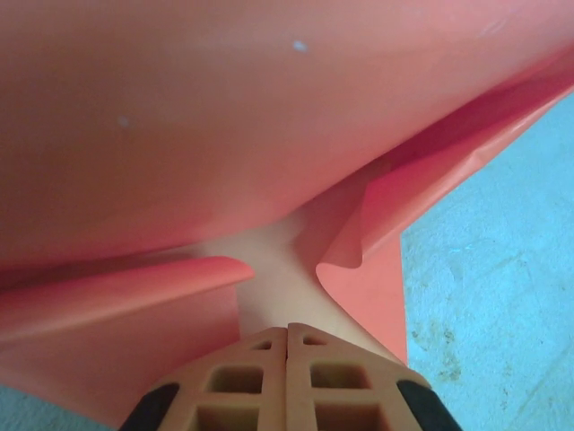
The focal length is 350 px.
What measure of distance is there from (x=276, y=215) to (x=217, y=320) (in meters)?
0.035

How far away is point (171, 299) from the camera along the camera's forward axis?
0.086 meters

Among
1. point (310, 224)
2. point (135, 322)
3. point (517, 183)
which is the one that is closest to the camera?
point (135, 322)

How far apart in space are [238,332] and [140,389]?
1.03 inches

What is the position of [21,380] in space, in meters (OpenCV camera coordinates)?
(-0.054, 0.035, 0.072)

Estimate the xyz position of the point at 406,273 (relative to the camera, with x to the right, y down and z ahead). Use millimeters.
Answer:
(45, 22, 126)

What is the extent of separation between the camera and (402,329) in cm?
11.8

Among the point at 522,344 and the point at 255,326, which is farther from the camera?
the point at 522,344

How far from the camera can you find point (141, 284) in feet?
0.272

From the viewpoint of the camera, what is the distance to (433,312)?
127 mm

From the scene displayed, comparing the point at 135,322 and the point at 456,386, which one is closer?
the point at 135,322

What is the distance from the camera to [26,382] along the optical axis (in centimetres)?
7.2

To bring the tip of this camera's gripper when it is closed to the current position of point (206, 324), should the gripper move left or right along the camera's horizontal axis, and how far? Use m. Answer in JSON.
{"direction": "left", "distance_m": 0.021}

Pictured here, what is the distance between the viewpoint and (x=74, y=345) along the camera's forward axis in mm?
77

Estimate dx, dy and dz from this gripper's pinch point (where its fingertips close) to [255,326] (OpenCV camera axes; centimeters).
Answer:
(-0.9, -0.2, 0.5)

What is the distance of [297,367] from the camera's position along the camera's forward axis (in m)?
0.068

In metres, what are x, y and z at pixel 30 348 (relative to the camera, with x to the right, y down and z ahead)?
(-0.054, 0.029, 0.073)

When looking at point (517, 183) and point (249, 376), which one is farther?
point (517, 183)

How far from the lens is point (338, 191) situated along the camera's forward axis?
124mm

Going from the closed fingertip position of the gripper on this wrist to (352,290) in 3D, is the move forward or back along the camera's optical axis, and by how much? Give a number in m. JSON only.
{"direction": "forward", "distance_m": 0.021}

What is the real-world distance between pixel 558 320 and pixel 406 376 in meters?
0.140

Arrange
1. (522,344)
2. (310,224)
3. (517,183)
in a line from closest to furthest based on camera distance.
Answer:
(310,224) → (522,344) → (517,183)

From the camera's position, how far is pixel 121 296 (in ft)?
0.262

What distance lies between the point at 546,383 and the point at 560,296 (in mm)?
44

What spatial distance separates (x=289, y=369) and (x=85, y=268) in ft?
0.189

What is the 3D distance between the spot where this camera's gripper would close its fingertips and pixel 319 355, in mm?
22

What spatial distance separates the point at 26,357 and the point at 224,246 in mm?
52
